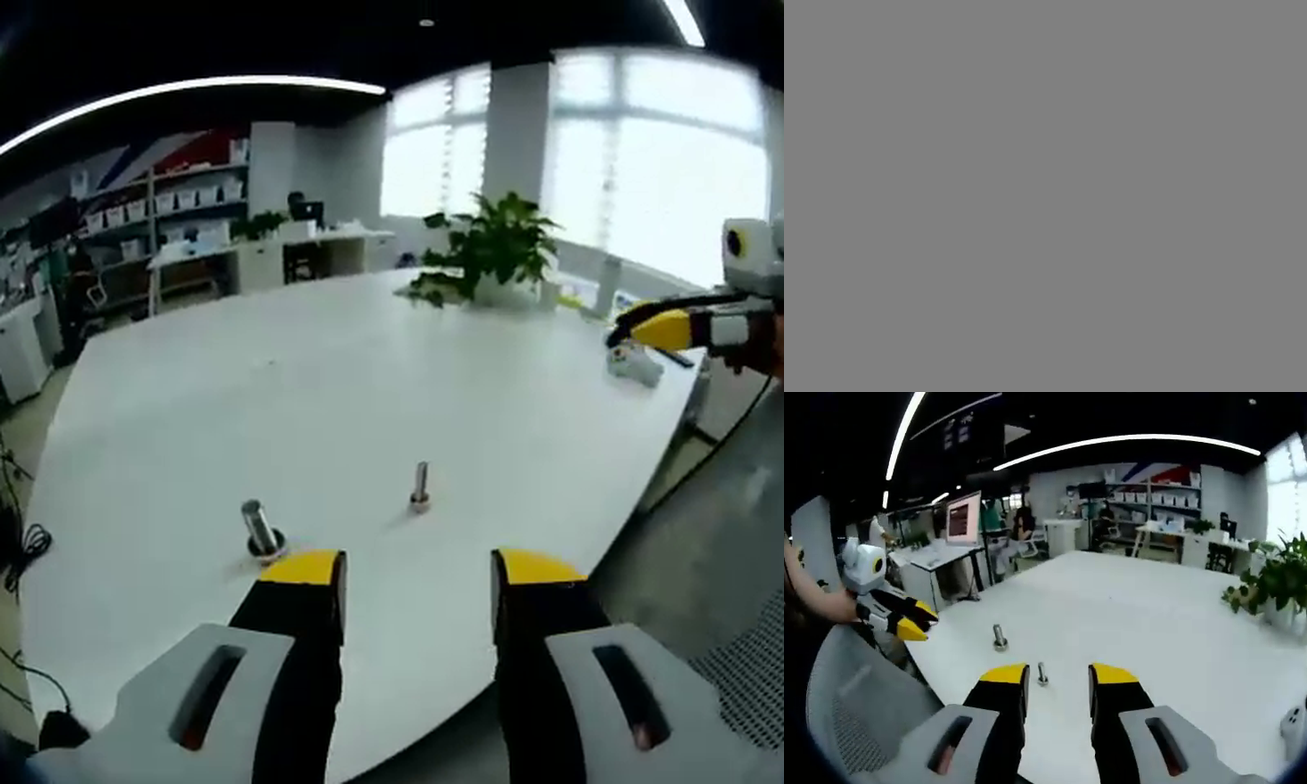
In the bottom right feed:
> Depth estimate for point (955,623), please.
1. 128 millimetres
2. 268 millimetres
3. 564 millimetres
3. 564 millimetres
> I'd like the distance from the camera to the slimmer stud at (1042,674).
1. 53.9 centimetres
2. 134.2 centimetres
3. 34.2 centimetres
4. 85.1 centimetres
3. 34.2 centimetres
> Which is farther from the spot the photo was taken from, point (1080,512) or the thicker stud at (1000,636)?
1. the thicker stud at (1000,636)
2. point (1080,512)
2. point (1080,512)
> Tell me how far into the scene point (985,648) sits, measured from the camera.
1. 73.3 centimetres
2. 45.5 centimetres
2. 45.5 centimetres
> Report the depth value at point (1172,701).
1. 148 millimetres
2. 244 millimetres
2. 244 millimetres
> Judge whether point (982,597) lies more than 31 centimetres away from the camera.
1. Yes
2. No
1. Yes
